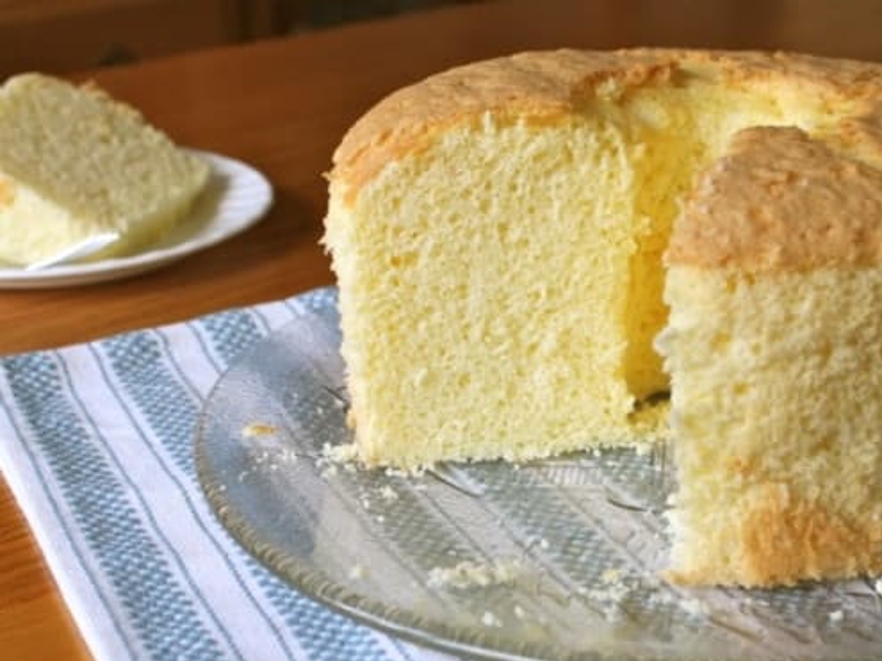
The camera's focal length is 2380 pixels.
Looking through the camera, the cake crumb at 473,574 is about 63 cm away.
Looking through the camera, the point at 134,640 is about 62 cm away.
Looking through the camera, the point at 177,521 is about 68 cm away.
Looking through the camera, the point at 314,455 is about 70 cm away.
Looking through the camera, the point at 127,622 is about 62 cm away.
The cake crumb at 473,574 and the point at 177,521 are 10 cm apart.
